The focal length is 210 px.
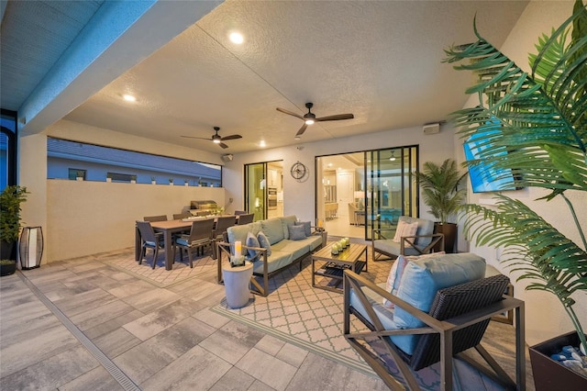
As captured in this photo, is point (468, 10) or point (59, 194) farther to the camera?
point (59, 194)

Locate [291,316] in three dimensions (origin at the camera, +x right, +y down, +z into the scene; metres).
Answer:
(-0.03, 1.34, 2.32)

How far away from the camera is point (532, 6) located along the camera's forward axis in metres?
1.74

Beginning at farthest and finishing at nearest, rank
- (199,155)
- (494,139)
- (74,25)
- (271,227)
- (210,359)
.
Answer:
1. (199,155)
2. (271,227)
3. (74,25)
4. (210,359)
5. (494,139)

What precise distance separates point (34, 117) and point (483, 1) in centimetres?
568

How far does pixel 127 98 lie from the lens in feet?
11.1

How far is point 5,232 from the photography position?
138 inches

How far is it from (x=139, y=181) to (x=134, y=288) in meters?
3.59

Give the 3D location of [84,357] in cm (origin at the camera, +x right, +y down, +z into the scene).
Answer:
(-174, 135, 175)

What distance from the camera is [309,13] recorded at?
1839mm

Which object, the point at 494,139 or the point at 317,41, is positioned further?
the point at 317,41

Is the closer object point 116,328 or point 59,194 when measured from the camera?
point 116,328

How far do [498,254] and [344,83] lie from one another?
2.92 meters

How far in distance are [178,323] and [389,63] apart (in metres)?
3.78

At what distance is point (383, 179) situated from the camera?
551cm

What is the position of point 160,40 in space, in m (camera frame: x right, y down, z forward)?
(-1.06, -1.23, 1.66)

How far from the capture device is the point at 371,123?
469 centimetres

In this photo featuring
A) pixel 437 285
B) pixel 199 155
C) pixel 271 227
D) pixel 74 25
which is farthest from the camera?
pixel 199 155

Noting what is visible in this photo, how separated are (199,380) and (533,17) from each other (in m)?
3.88

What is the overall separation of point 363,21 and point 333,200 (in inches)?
370

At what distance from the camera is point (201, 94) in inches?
128

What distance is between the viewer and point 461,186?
454cm

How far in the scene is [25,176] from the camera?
383 centimetres
